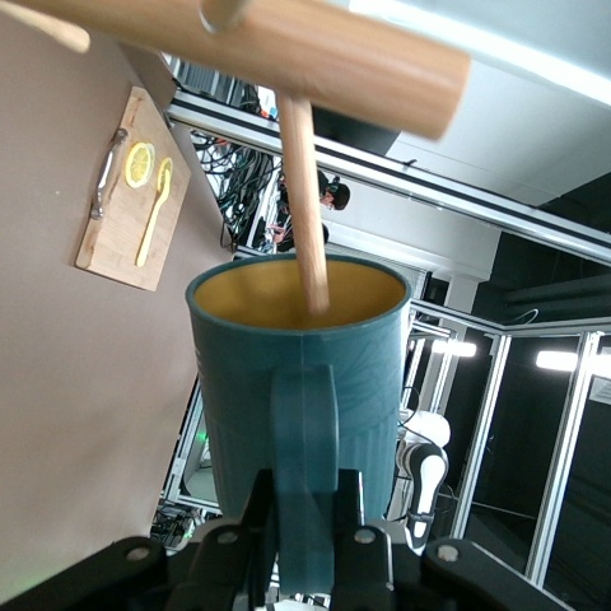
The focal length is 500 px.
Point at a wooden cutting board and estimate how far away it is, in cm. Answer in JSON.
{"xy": [112, 238], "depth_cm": 64.3}
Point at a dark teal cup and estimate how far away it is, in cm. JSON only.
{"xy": [299, 387], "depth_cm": 13.4}
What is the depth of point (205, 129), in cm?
73.8
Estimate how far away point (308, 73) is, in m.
0.122
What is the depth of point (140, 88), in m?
0.620
